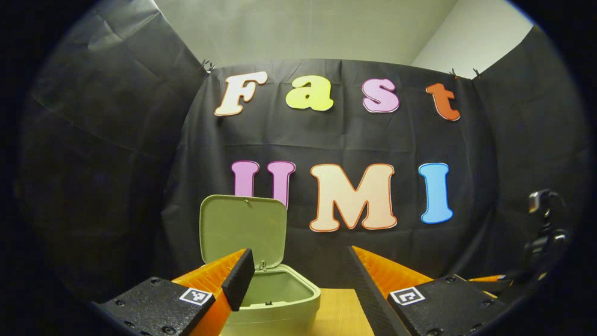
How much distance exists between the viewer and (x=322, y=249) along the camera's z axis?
2.289 ft

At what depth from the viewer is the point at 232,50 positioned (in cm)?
195.3

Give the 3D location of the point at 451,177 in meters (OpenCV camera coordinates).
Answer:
(0.655, 0.049, 0.629)

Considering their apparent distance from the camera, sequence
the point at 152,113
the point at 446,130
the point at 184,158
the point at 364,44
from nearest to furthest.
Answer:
1. the point at 152,113
2. the point at 446,130
3. the point at 184,158
4. the point at 364,44

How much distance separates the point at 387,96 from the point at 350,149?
0.38 m

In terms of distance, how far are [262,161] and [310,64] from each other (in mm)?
673

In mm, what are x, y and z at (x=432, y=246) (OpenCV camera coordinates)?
(561, 383, 600)

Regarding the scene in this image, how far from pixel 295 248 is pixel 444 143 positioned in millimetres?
840

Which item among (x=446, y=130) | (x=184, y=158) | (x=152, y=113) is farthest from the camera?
(x=184, y=158)

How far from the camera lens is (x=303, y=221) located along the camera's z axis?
2.386 feet

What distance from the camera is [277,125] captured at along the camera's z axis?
2.746 feet

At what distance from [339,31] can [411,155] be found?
1.96 m

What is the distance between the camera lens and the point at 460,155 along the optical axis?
2.138ft

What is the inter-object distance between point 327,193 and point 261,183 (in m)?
0.28

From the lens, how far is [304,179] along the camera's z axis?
0.75 m

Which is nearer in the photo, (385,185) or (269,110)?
(385,185)

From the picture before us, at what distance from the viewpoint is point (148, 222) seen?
2.075 feet

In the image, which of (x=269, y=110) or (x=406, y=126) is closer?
(x=406, y=126)

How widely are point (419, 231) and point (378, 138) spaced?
476mm

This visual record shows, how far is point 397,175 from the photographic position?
69.3 centimetres

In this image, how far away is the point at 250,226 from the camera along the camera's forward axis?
0.38 metres

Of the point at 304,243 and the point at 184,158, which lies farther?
the point at 184,158

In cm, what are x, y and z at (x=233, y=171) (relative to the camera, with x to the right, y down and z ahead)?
(-29.1, 1.9, 82.2)
